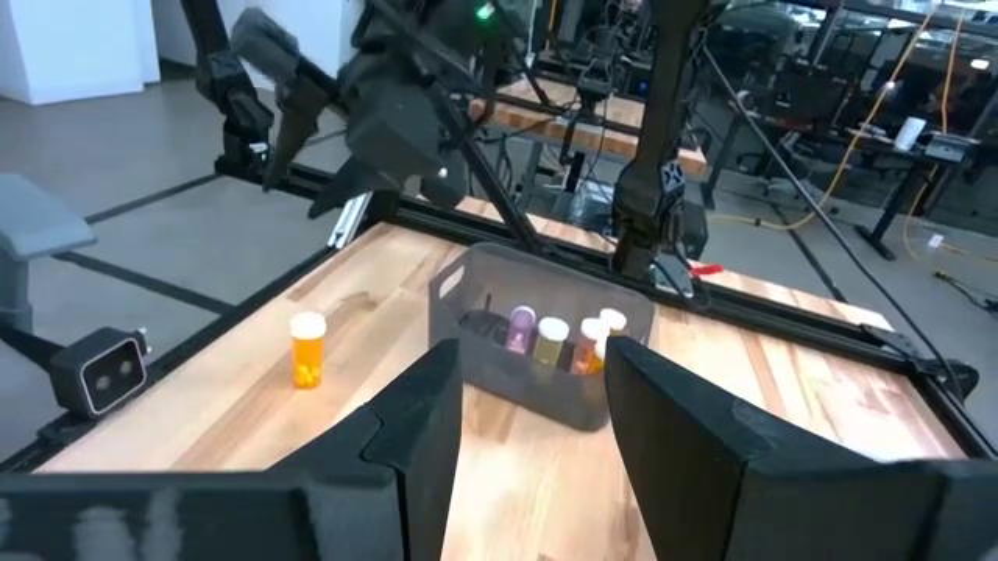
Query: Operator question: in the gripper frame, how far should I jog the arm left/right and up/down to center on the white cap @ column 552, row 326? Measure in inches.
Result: Right: 1.5 inches, then down: 5.7 inches.
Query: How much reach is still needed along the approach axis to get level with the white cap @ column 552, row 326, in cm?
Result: Roughly 31.7 centimetres.
